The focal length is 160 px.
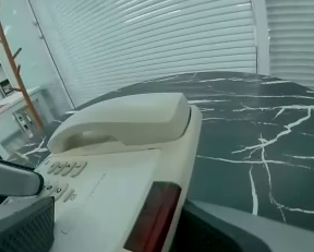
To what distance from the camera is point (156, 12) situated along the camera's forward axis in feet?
2.081

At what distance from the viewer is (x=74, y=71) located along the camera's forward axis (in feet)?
3.337

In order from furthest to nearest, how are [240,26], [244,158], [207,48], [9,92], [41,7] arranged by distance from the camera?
[9,92] > [41,7] > [207,48] > [240,26] > [244,158]

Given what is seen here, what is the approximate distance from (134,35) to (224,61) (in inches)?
16.50

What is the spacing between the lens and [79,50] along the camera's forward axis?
90.3 centimetres

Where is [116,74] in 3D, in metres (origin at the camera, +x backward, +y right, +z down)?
(-0.879, -0.222, -0.290)

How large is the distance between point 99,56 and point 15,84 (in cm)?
162.8

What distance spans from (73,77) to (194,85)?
35.66 inches

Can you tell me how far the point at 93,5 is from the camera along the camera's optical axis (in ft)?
2.310

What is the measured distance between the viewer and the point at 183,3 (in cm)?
57.9

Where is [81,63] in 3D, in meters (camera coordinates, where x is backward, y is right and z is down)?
(-0.955, -0.481, -0.413)

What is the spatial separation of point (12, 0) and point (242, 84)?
1.730 metres

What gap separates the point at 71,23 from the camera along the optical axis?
2.658ft

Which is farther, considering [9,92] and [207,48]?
[9,92]

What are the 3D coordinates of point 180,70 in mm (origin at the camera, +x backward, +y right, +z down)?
(-730, 110, -247)

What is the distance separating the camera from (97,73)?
0.940m

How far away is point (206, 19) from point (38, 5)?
1.110 metres

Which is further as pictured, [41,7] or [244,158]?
[41,7]

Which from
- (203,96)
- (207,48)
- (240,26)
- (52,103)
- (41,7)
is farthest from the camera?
(52,103)

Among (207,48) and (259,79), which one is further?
(207,48)

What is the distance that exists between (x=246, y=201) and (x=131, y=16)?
2.636 ft

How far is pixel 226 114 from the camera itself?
36.9cm

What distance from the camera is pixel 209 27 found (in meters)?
0.596
